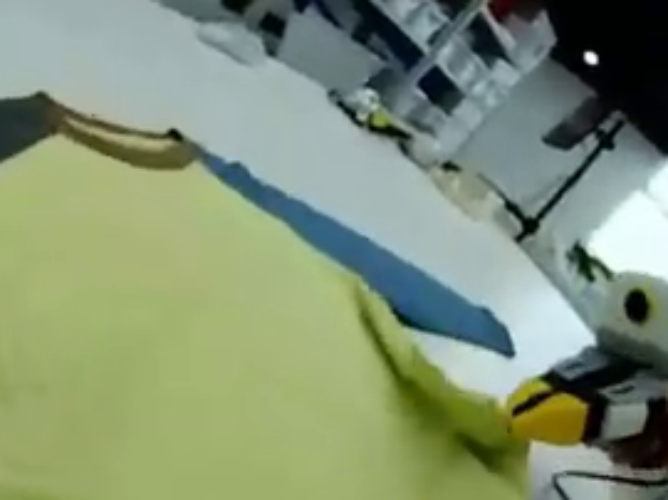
In terms of distance to the camera, between the spot at 236,325 and the spot at 392,231 the larger belongs to the spot at 392,231.
The distance of the spot at 392,231 from the spot at 533,154 is about 515 cm.
From the lens, the spot at 144,456 is about 16 cm away.
Looking at the spot at 322,315 and the spot at 533,154, what sits nearer the lens is the spot at 322,315.
The spot at 82,308 and the spot at 322,315 are 17 cm apart.
Measured point to point, the spot at 144,456 and the spot at 236,325 are 11 cm apart.
The spot at 82,308 appears at a camera distance of 19 cm.
